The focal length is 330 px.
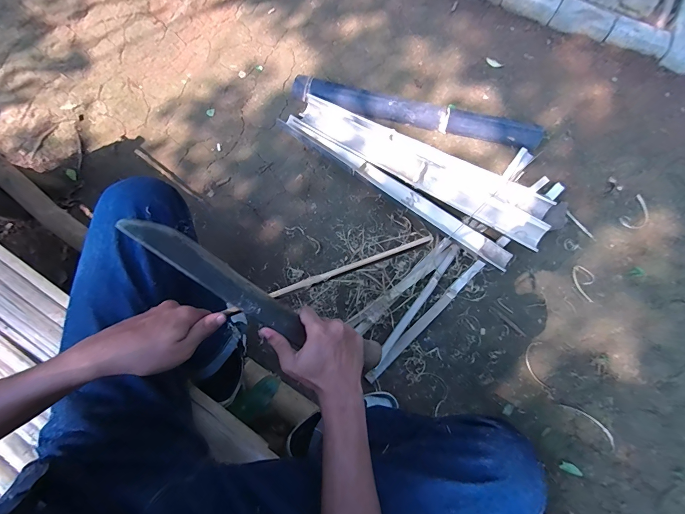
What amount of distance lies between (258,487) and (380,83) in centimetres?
136.7

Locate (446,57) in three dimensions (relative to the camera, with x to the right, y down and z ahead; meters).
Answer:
(0.424, -0.814, 1.362)

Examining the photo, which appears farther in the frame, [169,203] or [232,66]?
[232,66]

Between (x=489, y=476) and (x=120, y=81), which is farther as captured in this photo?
(x=120, y=81)

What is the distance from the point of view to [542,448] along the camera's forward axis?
91.8cm

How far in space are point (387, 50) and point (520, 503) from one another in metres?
1.520

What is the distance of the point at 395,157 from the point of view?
1140 millimetres

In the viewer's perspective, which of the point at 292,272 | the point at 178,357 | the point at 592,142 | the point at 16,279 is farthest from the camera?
the point at 592,142

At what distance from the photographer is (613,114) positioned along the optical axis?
49.58 inches

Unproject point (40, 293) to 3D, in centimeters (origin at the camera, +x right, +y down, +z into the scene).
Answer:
(-53.7, 6.4, 59.5)

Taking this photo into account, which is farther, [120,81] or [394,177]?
[120,81]

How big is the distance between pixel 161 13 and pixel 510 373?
193.7 centimetres

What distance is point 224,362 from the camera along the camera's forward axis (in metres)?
0.685

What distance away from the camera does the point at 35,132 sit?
3.892 feet

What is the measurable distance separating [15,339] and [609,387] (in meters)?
1.429

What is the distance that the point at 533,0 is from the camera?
1.371 m

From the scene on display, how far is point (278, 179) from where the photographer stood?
118.8cm

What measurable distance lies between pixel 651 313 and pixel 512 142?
702mm

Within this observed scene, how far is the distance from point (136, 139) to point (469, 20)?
1442 millimetres

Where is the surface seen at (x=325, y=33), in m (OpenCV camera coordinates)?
(-0.073, -0.936, 1.401)

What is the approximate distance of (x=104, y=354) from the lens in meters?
0.305

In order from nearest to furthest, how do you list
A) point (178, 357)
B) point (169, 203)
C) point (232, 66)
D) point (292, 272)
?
1. point (178, 357)
2. point (169, 203)
3. point (292, 272)
4. point (232, 66)

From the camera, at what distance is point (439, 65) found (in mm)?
1350
